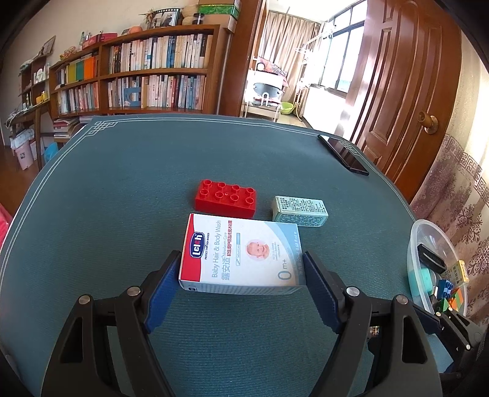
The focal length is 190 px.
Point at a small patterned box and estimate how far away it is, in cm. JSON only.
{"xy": [299, 211], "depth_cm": 19.6}
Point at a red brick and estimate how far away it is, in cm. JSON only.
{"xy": [226, 198], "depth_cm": 19.5}
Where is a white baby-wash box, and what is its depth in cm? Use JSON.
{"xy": [241, 253], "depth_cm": 10.7}
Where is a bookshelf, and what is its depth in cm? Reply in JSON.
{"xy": [137, 73], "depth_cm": 78.8}
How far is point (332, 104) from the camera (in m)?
2.568
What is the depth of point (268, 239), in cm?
11.6
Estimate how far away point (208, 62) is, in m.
0.727
